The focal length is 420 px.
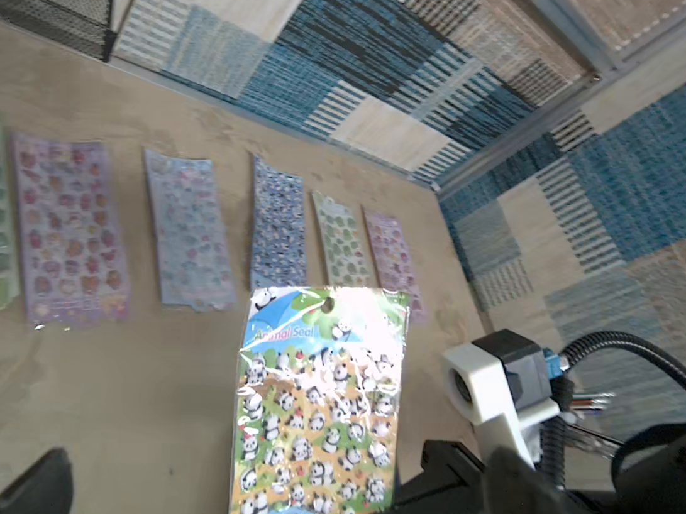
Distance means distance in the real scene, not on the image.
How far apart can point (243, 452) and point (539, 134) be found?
0.869 meters

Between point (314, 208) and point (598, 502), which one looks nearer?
point (598, 502)

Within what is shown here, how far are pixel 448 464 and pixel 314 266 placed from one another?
1.215 feet

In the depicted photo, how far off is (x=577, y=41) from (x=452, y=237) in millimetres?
417

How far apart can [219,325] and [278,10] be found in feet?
1.348

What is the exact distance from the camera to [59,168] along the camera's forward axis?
407mm

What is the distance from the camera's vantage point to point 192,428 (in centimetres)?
40.7

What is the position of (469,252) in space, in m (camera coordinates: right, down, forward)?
(0.263, -0.012, 0.965)

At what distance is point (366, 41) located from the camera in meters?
0.643

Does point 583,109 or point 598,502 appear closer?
point 598,502

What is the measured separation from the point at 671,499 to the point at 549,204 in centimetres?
68.6

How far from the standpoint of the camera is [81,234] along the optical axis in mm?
396

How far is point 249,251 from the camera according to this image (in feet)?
1.795

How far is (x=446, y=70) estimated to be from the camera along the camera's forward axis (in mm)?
735

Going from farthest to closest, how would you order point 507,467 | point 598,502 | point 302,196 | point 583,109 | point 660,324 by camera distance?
point 583,109 > point 660,324 > point 302,196 > point 598,502 > point 507,467

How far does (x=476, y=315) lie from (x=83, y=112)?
75.7 cm

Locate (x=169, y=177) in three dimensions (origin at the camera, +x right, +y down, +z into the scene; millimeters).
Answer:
(-221, -94, 501)

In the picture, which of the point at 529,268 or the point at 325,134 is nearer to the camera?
the point at 325,134

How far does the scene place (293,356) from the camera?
0.217 m

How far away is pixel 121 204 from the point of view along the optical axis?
0.443m

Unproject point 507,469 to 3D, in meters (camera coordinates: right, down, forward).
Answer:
(0.033, 0.041, 0.097)

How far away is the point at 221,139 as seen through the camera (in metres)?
0.599

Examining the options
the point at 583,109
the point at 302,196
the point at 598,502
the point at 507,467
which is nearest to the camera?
the point at 507,467
